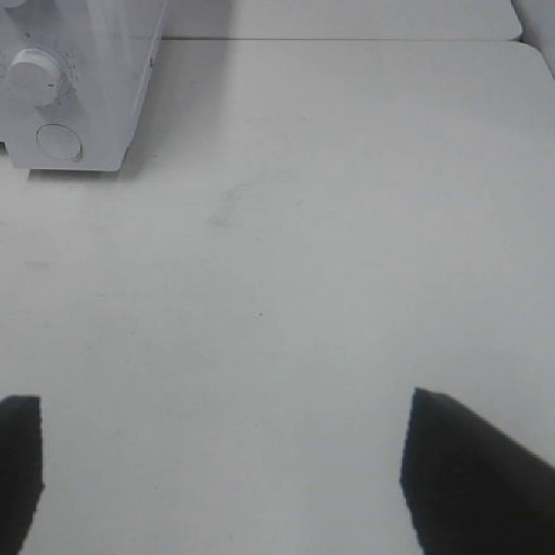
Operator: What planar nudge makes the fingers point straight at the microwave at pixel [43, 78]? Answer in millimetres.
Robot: left 119 millimetres / up 44 millimetres
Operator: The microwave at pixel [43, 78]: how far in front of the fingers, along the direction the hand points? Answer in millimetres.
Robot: 366 millimetres
